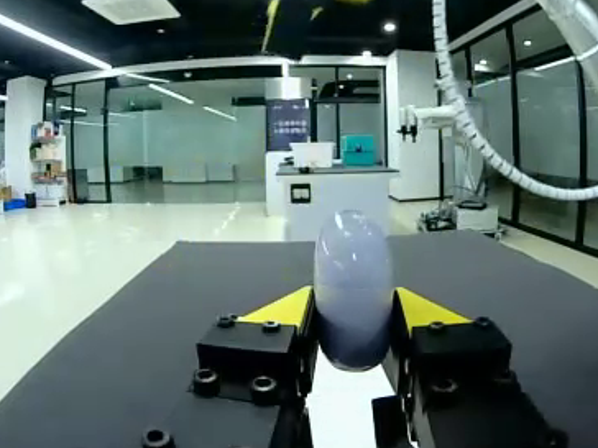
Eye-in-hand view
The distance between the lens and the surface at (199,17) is 3.75 m.
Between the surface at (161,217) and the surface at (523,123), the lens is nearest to the surface at (523,123).
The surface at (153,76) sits 4.84 m from the camera.
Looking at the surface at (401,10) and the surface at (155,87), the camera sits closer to the surface at (401,10).
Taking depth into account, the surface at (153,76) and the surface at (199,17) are 1.54 m apart.
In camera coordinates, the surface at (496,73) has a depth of 3.27 m.
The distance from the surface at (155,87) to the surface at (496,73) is 4.94 m.
